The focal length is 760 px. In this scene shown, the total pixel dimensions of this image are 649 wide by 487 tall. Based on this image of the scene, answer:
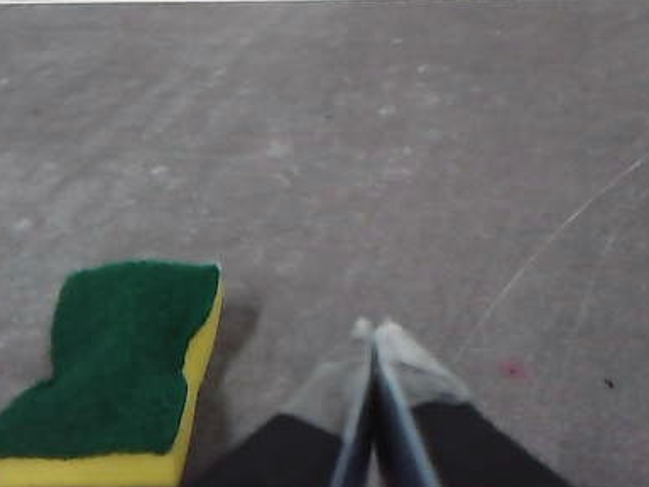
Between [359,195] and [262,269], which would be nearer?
[262,269]

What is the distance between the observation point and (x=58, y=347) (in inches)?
12.22

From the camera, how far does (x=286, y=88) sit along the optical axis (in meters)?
0.579

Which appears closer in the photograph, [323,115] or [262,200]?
[262,200]

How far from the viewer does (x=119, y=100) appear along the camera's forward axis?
59.0cm

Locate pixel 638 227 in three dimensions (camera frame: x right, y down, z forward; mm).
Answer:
(159, -8, 378)

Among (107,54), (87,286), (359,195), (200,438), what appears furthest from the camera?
(107,54)

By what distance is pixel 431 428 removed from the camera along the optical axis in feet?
0.308

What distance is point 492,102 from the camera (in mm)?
522

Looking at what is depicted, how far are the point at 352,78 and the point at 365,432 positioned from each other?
1.622ft

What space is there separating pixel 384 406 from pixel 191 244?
0.310 metres

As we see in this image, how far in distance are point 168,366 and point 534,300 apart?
161 mm

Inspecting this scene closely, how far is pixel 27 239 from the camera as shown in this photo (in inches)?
16.99

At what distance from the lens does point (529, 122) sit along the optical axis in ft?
1.608

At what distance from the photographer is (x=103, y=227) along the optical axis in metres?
0.434

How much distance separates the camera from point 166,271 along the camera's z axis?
0.327 meters

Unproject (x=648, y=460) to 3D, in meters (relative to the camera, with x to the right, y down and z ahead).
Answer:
(0.113, 0.076, 0.265)

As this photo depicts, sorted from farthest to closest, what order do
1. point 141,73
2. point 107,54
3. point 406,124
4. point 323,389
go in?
point 107,54, point 141,73, point 406,124, point 323,389

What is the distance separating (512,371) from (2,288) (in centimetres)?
25.4

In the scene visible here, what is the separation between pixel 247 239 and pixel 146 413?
154 millimetres

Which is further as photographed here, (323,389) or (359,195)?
(359,195)

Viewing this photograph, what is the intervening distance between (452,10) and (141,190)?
1.245 ft

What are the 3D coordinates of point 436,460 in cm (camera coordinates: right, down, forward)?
(1.3, 2.4, 8.7)
